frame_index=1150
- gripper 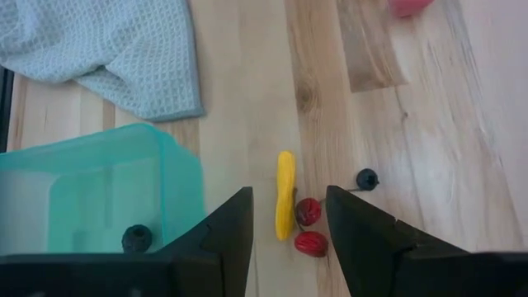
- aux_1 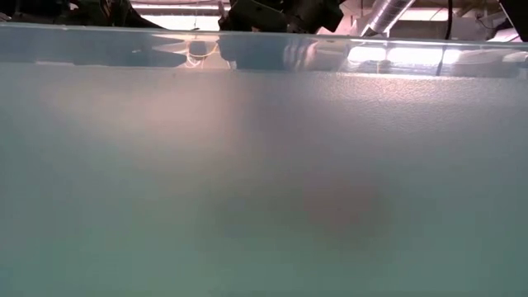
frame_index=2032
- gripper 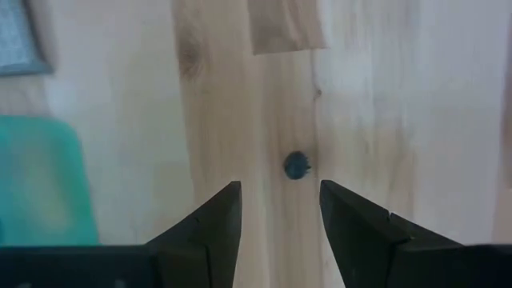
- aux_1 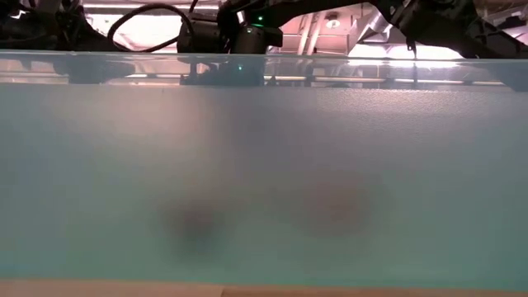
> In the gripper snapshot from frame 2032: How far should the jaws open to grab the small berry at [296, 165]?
Best guess: 1.5 cm.
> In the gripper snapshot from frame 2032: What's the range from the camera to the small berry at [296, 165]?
I'd estimate 15.3 cm.
